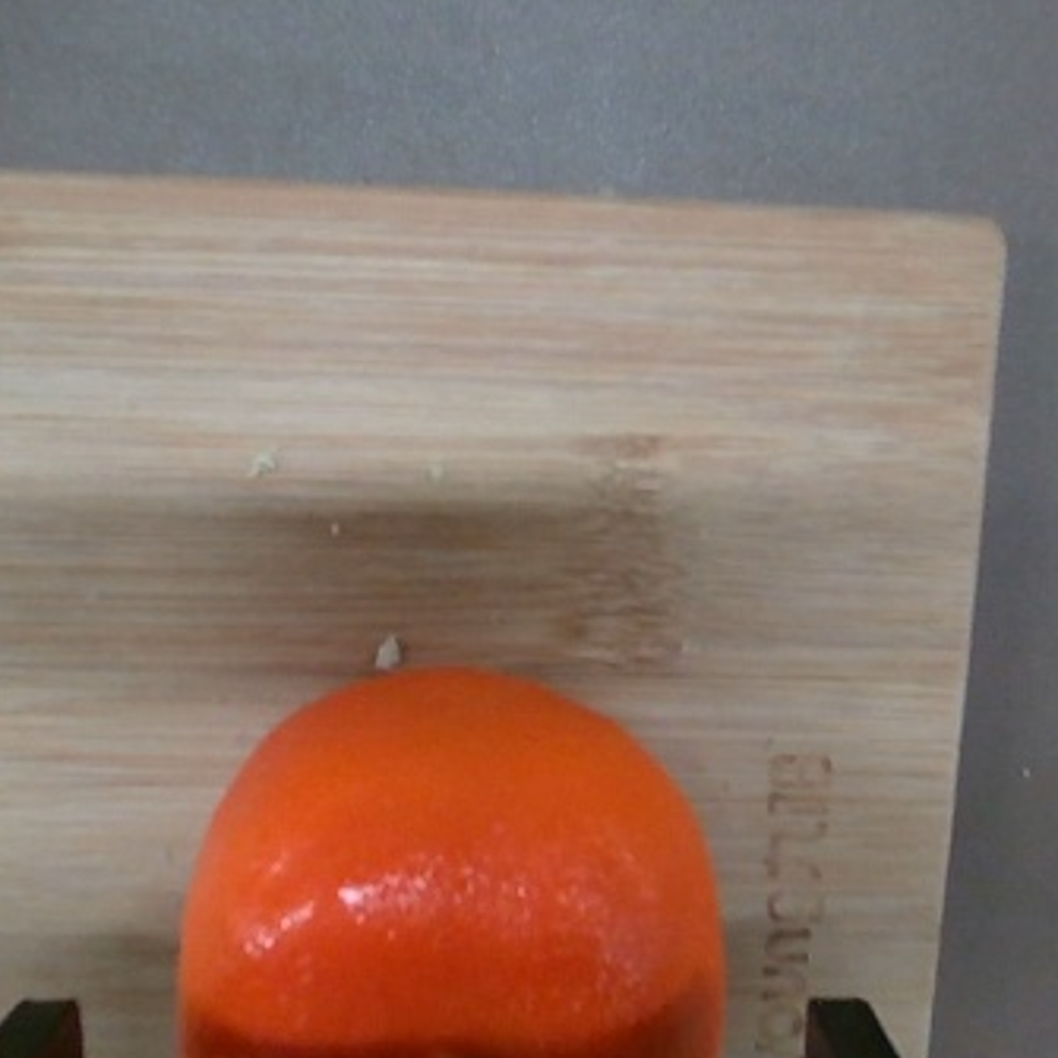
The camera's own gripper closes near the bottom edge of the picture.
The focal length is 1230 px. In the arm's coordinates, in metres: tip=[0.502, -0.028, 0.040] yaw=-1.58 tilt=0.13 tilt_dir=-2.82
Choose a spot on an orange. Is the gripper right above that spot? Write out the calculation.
Orange: at (456, 898)
Going straight down, the gripper lands at: (448, 1025)
Error right in the picture ≈ 0.002 m
Error up in the picture ≈ 0.029 m
Picture right, in the arm's axes = (cos(yaw), sin(yaw)) = (cos(-1.58), sin(-1.58)) = (-0.009, -1.000)
Picture up, in the arm's axes = (-sin(yaw), cos(yaw)) = (1.000, -0.009)
Move = error right · picture right + error up · picture up = 0.002 · (-0.009, -1.000) + 0.029 · (1.000, -0.009) = (0.029, -0.002) m
Goal = tip + move = (0.502, -0.028) + (0.029, -0.002) = (0.531, -0.030) m
Distance to move = √(0.029² + (-0.002)²) = 0.029 m
Lined up (within 0.02 m)? 0.029 ≥ 0.02, so no
